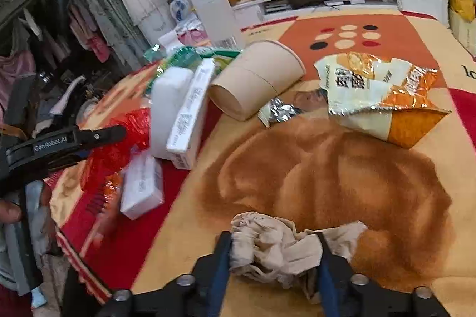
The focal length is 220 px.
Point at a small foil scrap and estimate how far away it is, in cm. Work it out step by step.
Position in the image: (274, 111)
Endpoints: (260, 120), (290, 104)
Size in the image = √((290 − 260)² + (120 − 104)²) = 34 px
True size ≈ 3.3 cm
Distance = focal length × true size / size in the image = 220 × 3.3 / 34 = 21.4 cm
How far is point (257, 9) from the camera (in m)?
1.42
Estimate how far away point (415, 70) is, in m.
0.14
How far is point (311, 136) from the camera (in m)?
0.18
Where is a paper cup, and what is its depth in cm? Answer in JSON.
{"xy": [266, 69], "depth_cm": 20.1}
